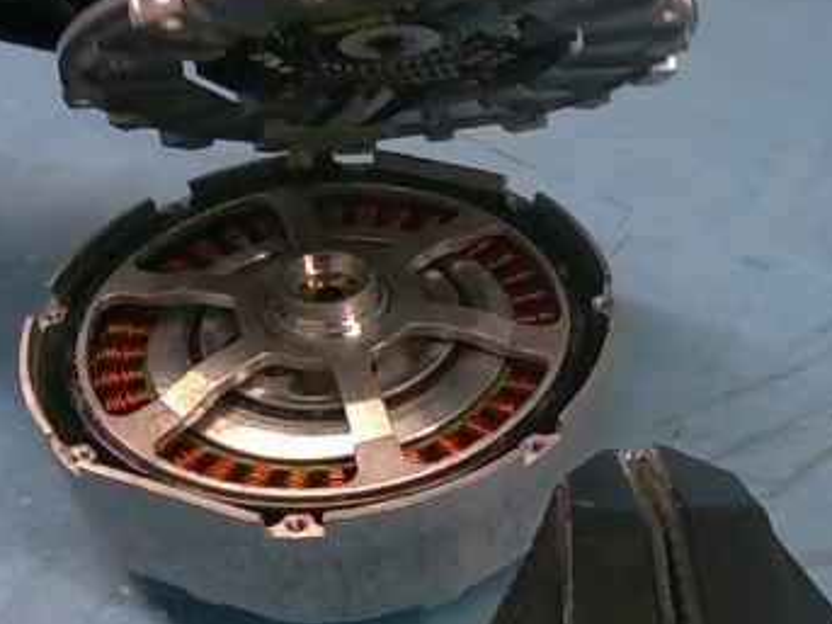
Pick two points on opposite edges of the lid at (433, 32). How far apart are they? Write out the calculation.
Physical span ≈ 7.4 cm
Edge pixels: (62, 66), (695, 9)
Apparent span = √((695 − 62)² + (66 − 9)²) = 636 px
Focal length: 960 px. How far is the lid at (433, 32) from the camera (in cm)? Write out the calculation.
Depth = focal length × physical span / apparent span = 960 × 7.4 / 636 = 11.2 cm
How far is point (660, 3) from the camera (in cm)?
11.3
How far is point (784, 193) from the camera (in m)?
0.258
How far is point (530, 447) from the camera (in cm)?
14.1
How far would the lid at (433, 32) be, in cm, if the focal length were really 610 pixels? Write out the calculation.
Depth = focal length × physical span / apparent span = 610 × 7.4 / 636 = 7.1 cm
